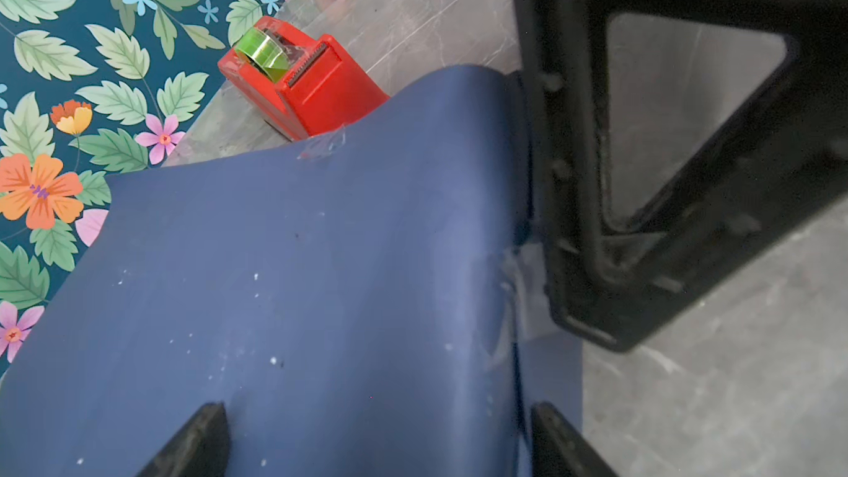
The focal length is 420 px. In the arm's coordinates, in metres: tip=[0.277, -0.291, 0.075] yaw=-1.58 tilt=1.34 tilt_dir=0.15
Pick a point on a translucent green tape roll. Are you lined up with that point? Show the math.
Translucent green tape roll: pixel (257, 48)
Going straight down, the gripper lands at: (377, 430)
Offset right in the image: about -0.087 m
Offset up in the image: about 0.248 m
Image right, in the arm's axes = (cos(yaw), sin(yaw)) = (cos(-1.58), sin(-1.58)) = (-0.009, -1.000)
Image up, in the arm's axes = (-sin(yaw), cos(yaw)) = (1.000, -0.009)
Move = offset right * image right + offset up * image up = -0.087 * (-0.009, -1.000) + 0.248 * (1.000, -0.009) = (0.249, 0.085) m
New position = tip + move = (0.277, -0.291) + (0.249, 0.085) = (0.526, -0.206) m
Length of the move = sqrt(0.249^2 + 0.085^2) = 0.263 m
Lined up (within 0.02 m)? 0.263 >= 0.02, so no
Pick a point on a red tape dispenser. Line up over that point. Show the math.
Red tape dispenser: pixel (302, 81)
Going straight down, the gripper lands at: (377, 430)
Offset right in the image: about -0.046 m
Offset up in the image: about 0.183 m
Image right, in the arm's axes = (cos(yaw), sin(yaw)) = (cos(-1.58), sin(-1.58)) = (-0.009, -1.000)
Image up, in the arm's axes = (-sin(yaw), cos(yaw)) = (1.000, -0.009)
Move = offset right * image right + offset up * image up = -0.046 * (-0.009, -1.000) + 0.183 * (1.000, -0.009) = (0.183, 0.044) m
New position = tip + move = (0.277, -0.291) + (0.183, 0.044) = (0.460, -0.247) m
Length of the move = sqrt(0.183^2 + 0.044^2) = 0.188 m
Already lined up (within 0.02 m)? 0.188 >= 0.02, so no
